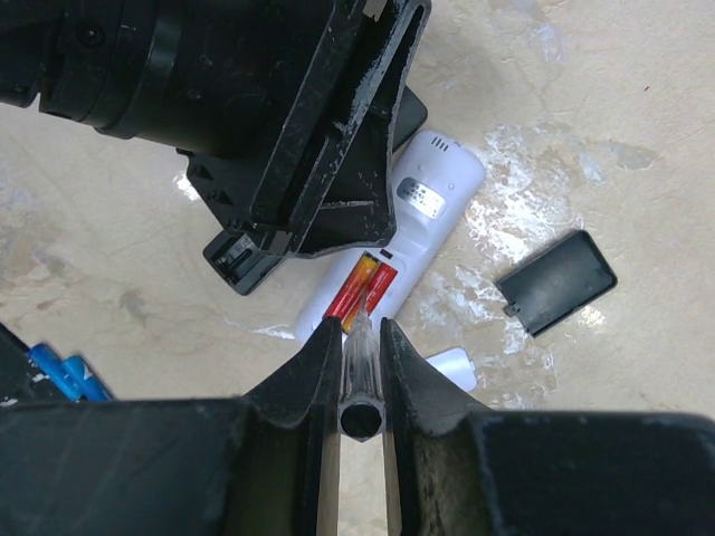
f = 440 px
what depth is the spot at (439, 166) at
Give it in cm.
The spot at (439, 166) sits 23 cm from the camera.

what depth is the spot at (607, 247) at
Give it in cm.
The spot at (607, 247) sits 25 cm from the camera.

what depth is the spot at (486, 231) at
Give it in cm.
The spot at (486, 231) sits 25 cm from the camera.

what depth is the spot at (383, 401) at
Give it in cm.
The spot at (383, 401) sits 11 cm from the camera.

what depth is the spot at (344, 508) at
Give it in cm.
The spot at (344, 508) sits 28 cm from the camera.

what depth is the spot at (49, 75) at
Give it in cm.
The spot at (49, 75) sits 10 cm from the camera.

